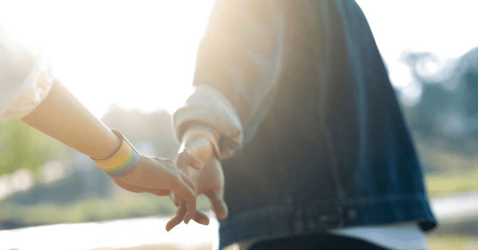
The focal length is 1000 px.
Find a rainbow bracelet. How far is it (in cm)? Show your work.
Position in the image: (119, 158)
Edge pixels: (106, 173), (131, 145)
Size in pixels = sqrt((131 - 106)^2 + (173 - 145)^2) = 38 px
Actual size ≈ 6.3 cm
Distance = focal length * actual size / size in pixels = 1000 * 6.3 / 38 = 165.8 cm
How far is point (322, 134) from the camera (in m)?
1.92
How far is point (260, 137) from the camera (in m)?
1.96
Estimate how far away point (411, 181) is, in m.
1.99
